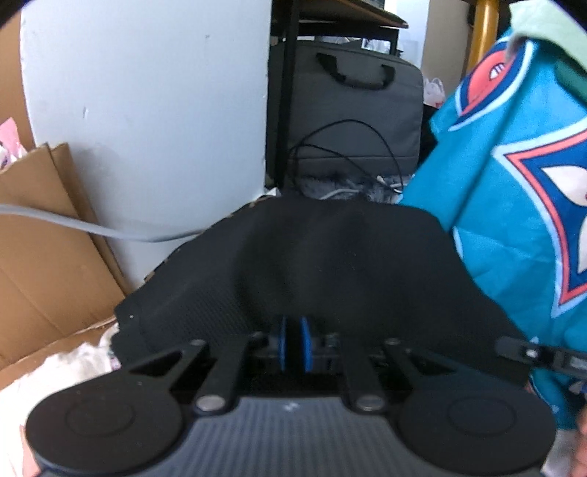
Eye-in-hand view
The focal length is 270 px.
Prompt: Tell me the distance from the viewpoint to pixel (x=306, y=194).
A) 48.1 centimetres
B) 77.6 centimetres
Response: A)

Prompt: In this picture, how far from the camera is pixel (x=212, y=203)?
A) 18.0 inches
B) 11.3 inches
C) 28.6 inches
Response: B)

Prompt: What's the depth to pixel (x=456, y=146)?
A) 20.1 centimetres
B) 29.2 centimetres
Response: A)

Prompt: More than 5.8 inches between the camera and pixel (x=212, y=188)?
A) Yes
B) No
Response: A)

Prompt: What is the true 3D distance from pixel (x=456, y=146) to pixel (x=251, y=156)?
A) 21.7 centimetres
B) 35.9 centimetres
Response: A)

